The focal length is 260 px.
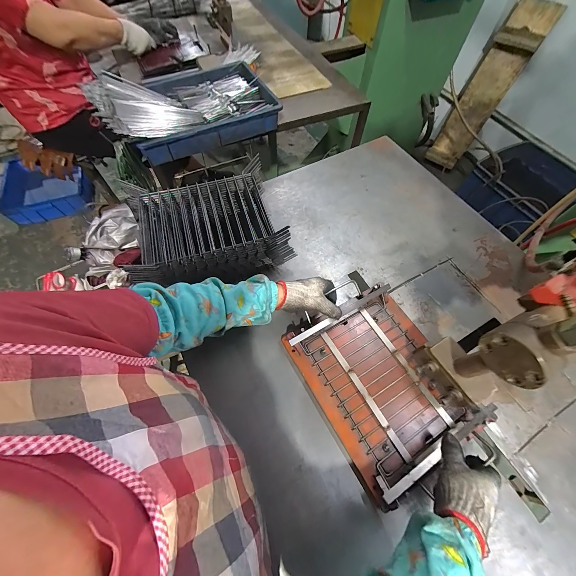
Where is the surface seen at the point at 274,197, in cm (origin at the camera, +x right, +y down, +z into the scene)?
(-3.6, -24.7, 70.0)

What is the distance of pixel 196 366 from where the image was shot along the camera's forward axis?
45.5cm

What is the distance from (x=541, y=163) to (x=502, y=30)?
2.728 feet

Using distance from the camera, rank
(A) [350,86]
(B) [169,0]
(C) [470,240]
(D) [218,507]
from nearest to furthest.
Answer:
(D) [218,507], (C) [470,240], (A) [350,86], (B) [169,0]

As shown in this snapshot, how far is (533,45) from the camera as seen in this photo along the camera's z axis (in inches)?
58.32

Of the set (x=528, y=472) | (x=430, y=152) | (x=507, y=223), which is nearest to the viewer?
(x=528, y=472)

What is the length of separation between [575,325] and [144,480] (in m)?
0.391

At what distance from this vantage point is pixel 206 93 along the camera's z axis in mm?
857

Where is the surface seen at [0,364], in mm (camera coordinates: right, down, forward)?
(-186, 49, 167)

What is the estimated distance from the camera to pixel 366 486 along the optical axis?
0.402 metres

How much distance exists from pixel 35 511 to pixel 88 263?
72.4 cm

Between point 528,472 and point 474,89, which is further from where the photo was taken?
point 474,89

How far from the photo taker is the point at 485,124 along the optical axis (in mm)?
1815

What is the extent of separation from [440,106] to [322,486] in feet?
8.571

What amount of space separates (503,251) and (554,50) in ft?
5.897

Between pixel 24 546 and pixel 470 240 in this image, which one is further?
pixel 470 240

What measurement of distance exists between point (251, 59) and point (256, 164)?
696mm

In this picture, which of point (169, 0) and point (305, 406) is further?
point (169, 0)

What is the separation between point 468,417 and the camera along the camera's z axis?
1.432 ft

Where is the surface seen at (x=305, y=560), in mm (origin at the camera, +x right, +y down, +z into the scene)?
(25, 394, 373)

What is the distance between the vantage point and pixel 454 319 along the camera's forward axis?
53.8 centimetres

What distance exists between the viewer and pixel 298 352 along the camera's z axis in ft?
1.613

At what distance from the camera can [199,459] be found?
0.764ft
